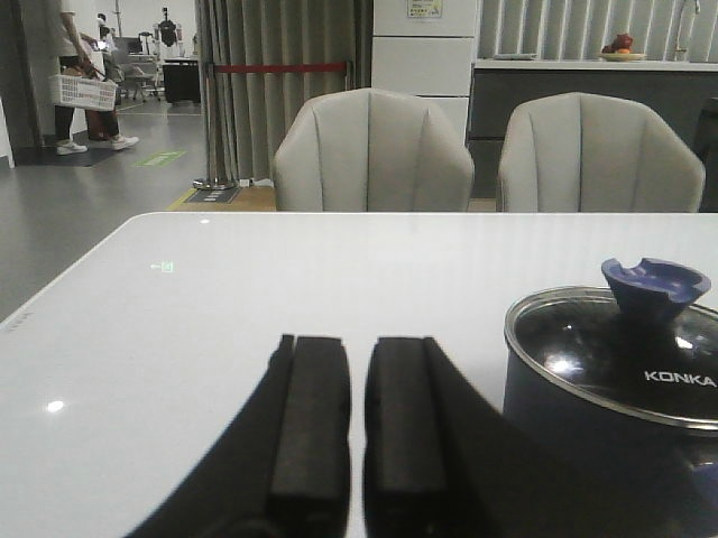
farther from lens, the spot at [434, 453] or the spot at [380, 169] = The spot at [380, 169].
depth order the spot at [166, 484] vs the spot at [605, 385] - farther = The spot at [166, 484].
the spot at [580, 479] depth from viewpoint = 7.4 centimetres.
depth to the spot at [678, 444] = 28.0 centimetres.
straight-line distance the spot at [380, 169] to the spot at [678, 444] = 116.3 centimetres.
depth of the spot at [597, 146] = 137.7 centimetres.
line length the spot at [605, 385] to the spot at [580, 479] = 26.1 centimetres.
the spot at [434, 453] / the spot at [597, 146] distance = 144.2 centimetres.
